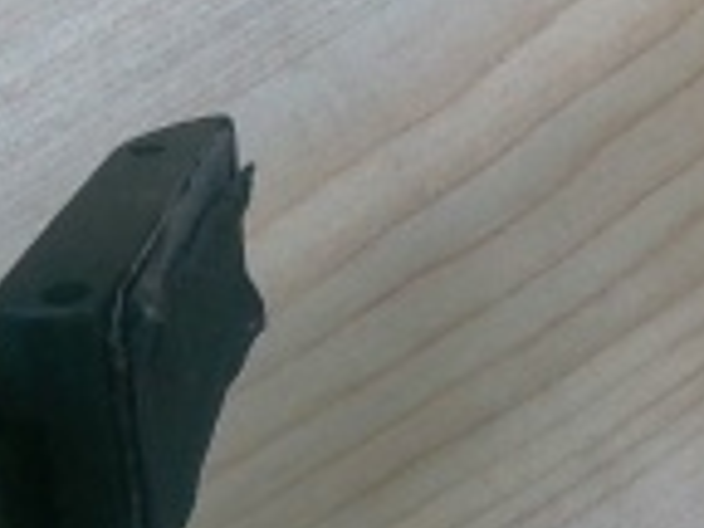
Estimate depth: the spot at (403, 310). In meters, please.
Roughly 0.164 meters.
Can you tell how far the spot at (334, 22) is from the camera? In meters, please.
0.170 meters, roughly.
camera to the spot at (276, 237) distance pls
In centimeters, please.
Around 16.5 centimeters.
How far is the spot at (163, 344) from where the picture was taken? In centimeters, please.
8.4 centimeters or so.
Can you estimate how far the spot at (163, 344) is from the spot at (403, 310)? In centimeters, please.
Best guess: 8.2 centimeters.
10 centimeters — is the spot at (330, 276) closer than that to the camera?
no
